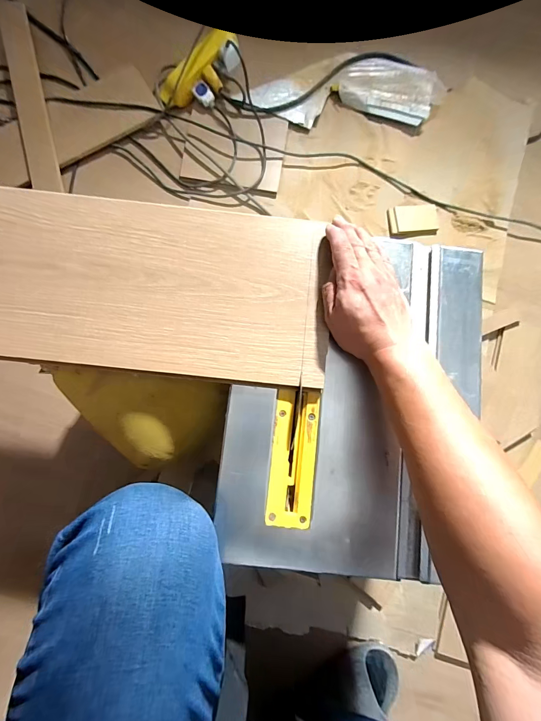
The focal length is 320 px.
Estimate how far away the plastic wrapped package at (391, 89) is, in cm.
75.2
